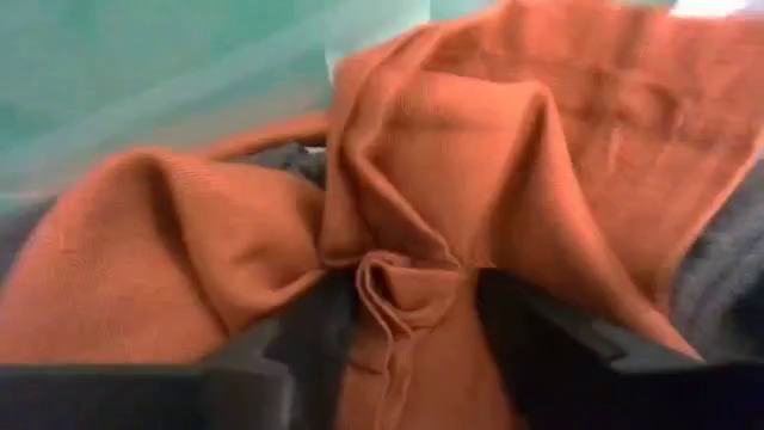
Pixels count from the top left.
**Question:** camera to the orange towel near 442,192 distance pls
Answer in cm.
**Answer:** In camera coordinates, the orange towel near 442,192 has a depth of 9.6 cm.

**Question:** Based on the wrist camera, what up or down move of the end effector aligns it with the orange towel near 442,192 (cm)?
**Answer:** From the hand camera's perspective, the orange towel near 442,192 is offset from the gripper centerline by 2.7 cm up.

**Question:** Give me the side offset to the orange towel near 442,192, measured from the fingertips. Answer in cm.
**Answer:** Relative to the jaws, the side-to-side position of the orange towel near 442,192 is 0.3 cm to the right.

